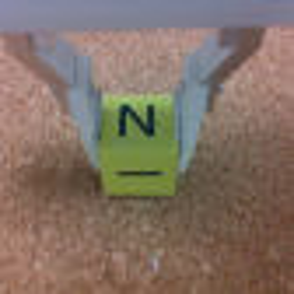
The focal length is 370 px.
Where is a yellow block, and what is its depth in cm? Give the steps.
Pixel: (138, 152)
Endpoints: (99, 145), (176, 145)
Size in pixels = 176 − 99 = 77 px
Physical size ≈ 3.5 cm
Depth = focal length × physical size ÷ size in pixels = 370 × 3.5 ÷ 77 = 16.8 cm
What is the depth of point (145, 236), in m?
0.191
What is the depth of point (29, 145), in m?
0.226
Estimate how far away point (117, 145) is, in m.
0.167
